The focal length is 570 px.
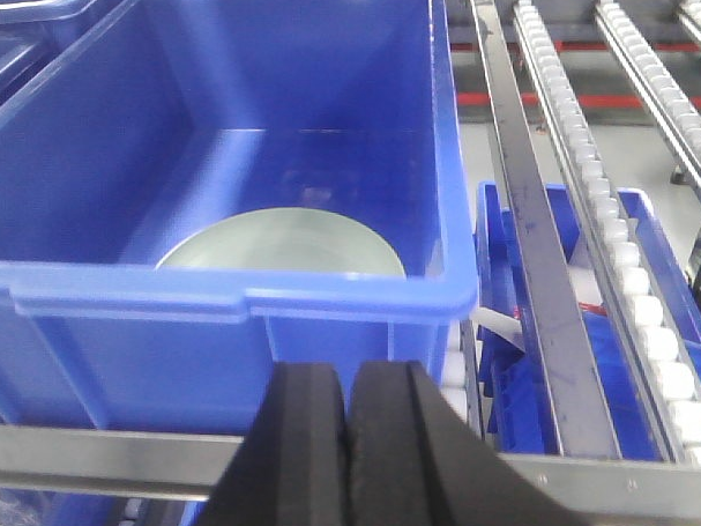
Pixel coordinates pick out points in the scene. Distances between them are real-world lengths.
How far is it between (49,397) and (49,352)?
0.209ft

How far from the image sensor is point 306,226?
52.3cm

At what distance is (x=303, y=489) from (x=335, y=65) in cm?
63.1

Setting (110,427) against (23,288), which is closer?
(23,288)

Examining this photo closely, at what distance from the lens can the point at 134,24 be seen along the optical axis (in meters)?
0.59

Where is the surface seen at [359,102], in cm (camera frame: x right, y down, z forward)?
(1.1, -19.3, 68.2)

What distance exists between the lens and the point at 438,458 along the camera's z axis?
8.2cm

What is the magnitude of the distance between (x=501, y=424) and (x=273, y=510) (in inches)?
31.57

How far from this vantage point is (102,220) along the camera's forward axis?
1.764ft

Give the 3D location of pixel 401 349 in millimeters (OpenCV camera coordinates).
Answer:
(28, 47, 314)

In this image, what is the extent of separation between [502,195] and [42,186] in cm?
41.9

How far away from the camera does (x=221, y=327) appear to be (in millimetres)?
314

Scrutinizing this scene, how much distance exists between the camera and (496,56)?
83.5 centimetres

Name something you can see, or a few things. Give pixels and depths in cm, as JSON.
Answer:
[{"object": "large blue plastic crate", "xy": [225, 299], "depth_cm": 28.9}]

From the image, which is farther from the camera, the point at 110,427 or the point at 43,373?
the point at 110,427

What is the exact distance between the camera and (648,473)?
1.215ft

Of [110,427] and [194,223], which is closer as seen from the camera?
[110,427]

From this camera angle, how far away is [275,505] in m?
0.07
